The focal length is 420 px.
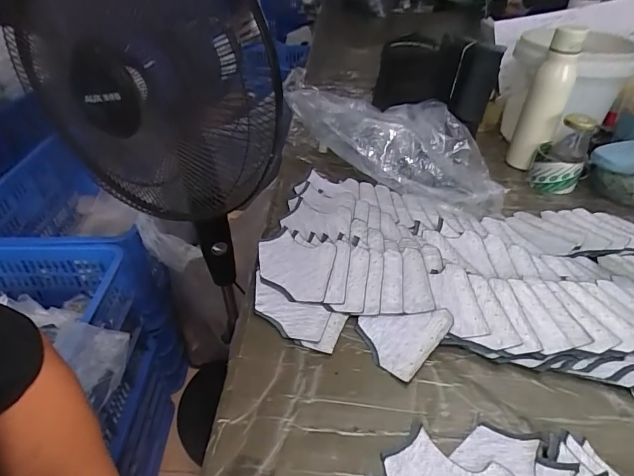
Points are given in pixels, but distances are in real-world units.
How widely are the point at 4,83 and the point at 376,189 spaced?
2020mm

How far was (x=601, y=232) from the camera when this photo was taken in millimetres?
639

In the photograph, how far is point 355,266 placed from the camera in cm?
54.1

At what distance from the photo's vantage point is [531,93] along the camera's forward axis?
71.3 cm

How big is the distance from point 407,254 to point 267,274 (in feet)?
0.601

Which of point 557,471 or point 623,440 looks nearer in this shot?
point 557,471

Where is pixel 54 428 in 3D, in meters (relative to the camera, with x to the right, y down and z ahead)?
(-0.195, 0.141, 0.311)

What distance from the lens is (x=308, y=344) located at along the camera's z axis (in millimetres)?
454

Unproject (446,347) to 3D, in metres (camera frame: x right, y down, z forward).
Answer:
(0.142, 0.121, 0.462)

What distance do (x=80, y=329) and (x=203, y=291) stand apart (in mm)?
367

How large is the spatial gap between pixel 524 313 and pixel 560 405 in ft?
0.340

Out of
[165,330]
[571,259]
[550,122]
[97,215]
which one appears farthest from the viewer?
[97,215]

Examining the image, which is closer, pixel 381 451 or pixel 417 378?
pixel 381 451

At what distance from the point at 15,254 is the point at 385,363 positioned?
2.805 ft

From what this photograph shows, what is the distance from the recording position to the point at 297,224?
61.4 cm

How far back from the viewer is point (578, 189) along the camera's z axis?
29.75 inches

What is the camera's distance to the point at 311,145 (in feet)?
2.786

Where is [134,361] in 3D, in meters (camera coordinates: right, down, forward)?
(-0.412, 0.279, 0.950)

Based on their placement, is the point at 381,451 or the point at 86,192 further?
the point at 86,192

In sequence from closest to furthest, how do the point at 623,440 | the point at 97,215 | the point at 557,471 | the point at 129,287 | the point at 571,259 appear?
the point at 557,471 < the point at 623,440 < the point at 571,259 < the point at 129,287 < the point at 97,215

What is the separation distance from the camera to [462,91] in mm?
672

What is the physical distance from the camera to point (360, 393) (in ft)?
1.368

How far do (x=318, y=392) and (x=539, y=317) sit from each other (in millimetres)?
268
